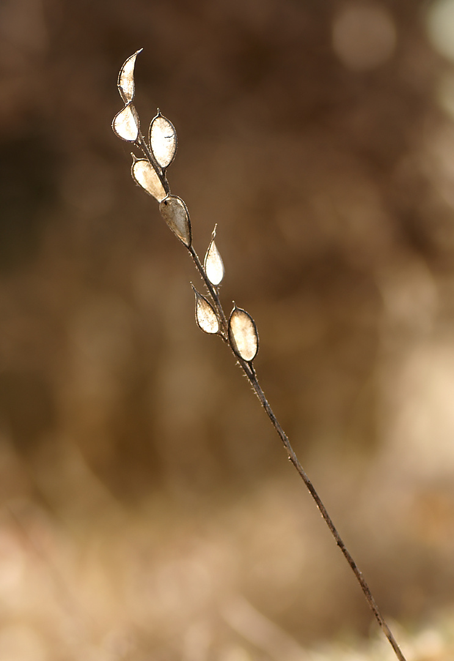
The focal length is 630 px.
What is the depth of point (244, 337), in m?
0.08
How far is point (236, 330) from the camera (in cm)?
8.4
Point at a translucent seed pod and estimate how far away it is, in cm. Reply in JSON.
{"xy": [214, 263], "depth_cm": 8.6}
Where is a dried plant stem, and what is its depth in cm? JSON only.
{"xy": [214, 310], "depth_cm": 8.6}
